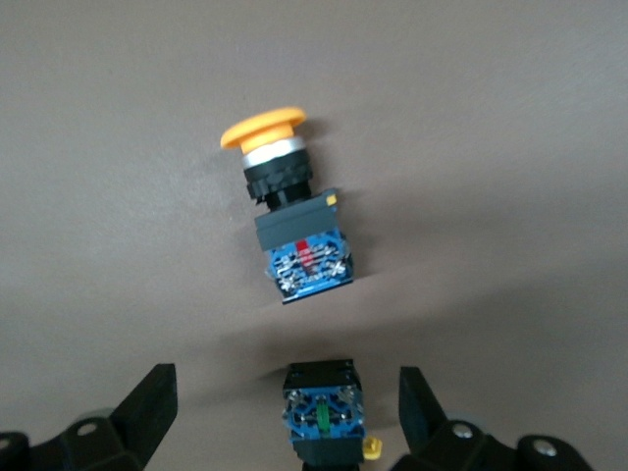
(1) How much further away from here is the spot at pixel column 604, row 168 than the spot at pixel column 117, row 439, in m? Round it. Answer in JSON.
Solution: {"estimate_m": 0.07}
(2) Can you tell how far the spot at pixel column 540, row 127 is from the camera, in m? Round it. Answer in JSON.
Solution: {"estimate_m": 0.17}
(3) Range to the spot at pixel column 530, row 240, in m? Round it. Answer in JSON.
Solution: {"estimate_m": 0.18}
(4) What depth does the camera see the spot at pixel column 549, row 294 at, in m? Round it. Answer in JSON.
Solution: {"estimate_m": 0.18}
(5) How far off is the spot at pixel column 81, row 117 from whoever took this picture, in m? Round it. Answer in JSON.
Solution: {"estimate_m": 0.19}
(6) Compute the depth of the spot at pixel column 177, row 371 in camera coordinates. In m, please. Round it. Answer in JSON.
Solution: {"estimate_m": 0.20}
